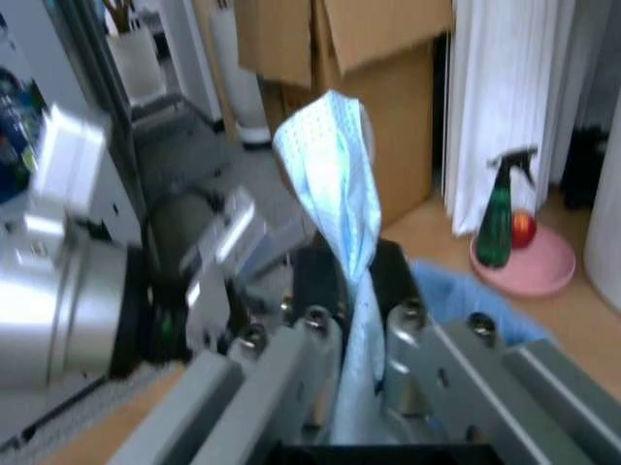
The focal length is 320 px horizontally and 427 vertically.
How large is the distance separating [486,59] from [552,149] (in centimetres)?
32.0

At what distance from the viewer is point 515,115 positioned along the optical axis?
709 millimetres

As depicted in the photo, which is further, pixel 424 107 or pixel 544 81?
pixel 424 107

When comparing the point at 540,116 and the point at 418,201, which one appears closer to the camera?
the point at 540,116

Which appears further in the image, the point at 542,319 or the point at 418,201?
the point at 418,201

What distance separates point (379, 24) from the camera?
0.69 metres

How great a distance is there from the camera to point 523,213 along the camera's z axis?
0.75 m

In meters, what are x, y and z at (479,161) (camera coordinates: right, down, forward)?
(0.437, -0.141, 0.777)

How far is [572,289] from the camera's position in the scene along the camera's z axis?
678 mm

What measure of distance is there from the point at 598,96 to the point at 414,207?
0.59 metres

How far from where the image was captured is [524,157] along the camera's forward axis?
0.65 meters

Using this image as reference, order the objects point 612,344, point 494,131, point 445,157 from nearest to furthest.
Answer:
point 612,344, point 494,131, point 445,157

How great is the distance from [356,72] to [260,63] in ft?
1.04

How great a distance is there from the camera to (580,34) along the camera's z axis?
0.70 metres

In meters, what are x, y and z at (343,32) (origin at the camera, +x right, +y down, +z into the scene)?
(0.079, -0.326, 0.663)

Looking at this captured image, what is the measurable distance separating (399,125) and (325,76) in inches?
10.23

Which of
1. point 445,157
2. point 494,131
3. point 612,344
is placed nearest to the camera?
point 612,344

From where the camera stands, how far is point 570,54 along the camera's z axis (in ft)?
2.31

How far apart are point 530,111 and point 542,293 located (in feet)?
1.00

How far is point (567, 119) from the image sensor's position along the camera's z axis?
2.606 feet

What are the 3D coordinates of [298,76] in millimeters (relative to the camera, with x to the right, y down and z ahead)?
(-19, -294, 763)

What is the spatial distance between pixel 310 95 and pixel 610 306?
2.427 feet

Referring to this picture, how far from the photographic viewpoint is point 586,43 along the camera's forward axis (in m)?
0.72
